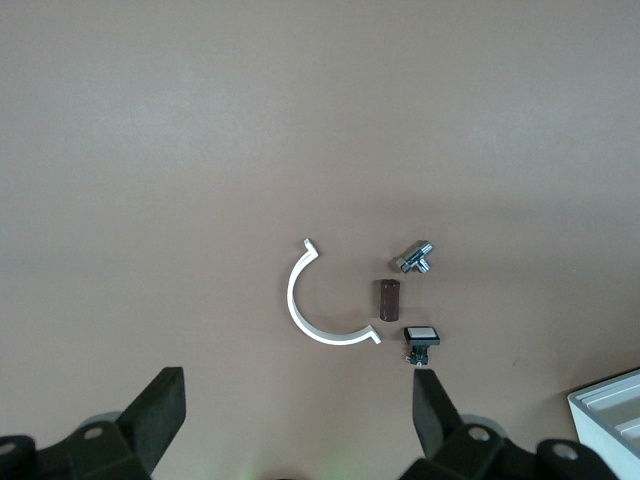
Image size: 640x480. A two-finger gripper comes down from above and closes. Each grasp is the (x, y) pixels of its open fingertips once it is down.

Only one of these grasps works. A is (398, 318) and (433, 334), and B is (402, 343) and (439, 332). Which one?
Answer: B

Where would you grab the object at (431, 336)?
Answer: [[397, 343], [442, 335]]

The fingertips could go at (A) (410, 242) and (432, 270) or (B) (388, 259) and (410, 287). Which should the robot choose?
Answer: A

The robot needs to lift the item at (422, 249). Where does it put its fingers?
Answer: [[406, 245], [427, 274]]

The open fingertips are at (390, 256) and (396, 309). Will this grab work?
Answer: No

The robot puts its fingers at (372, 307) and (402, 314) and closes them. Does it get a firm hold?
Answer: Yes

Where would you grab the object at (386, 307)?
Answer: [[373, 299], [402, 299]]

